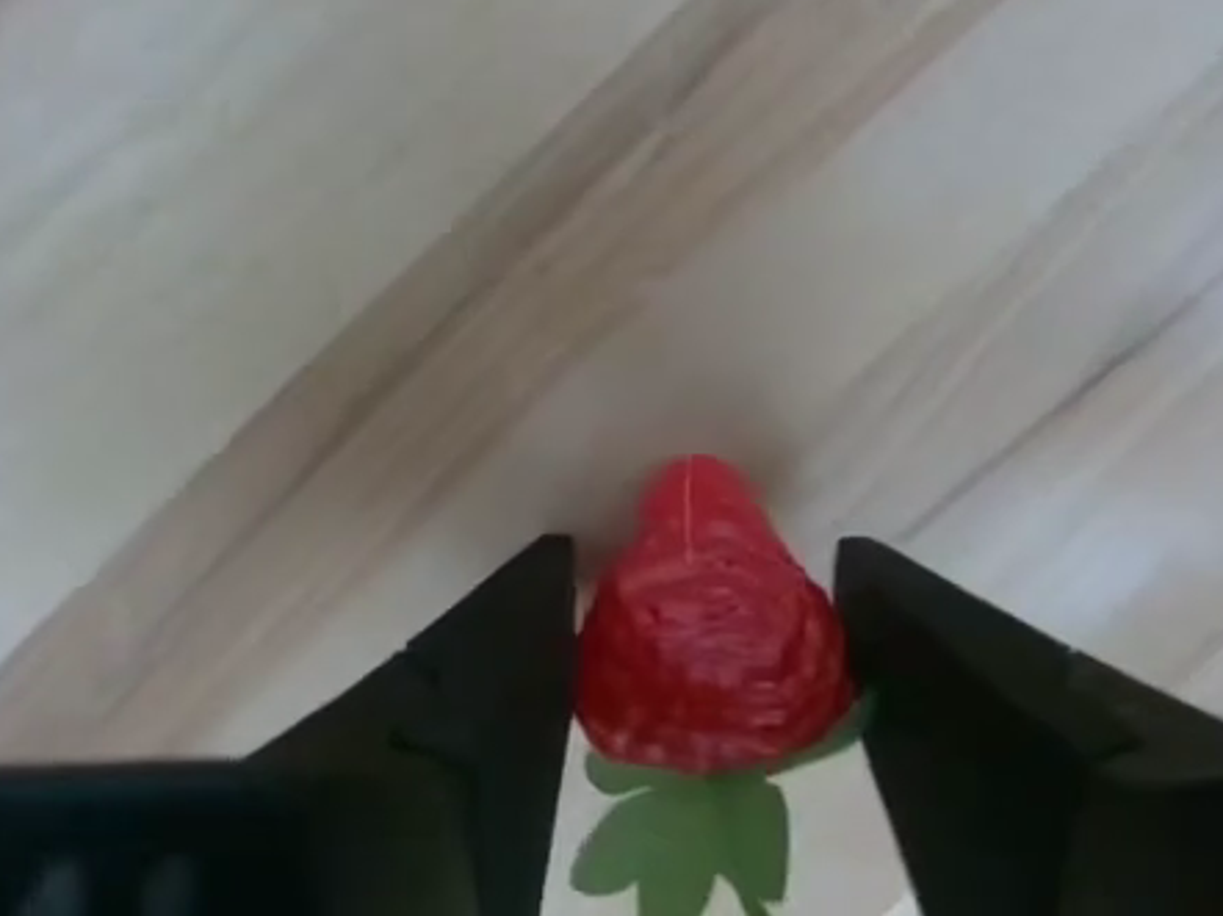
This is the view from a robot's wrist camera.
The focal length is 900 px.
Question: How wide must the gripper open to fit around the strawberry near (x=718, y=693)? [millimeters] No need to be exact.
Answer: 28 millimeters

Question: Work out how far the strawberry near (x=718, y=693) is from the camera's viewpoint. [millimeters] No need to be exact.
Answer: 91 millimeters

